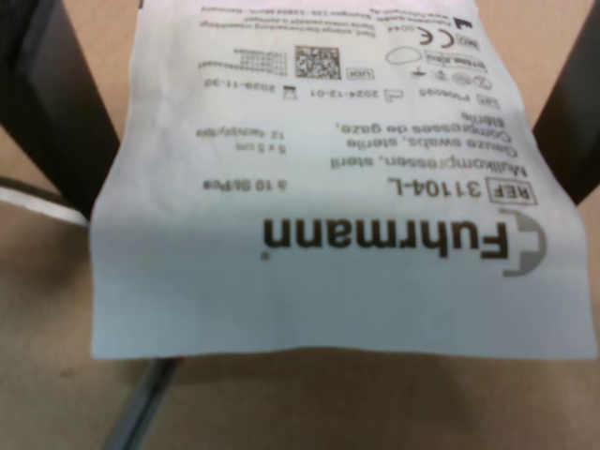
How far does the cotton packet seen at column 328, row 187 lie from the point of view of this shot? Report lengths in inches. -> 3.4
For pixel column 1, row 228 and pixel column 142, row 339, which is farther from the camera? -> pixel column 1, row 228
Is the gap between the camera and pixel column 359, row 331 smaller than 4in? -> yes
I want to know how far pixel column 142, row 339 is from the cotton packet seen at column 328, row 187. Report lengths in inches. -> 1.3
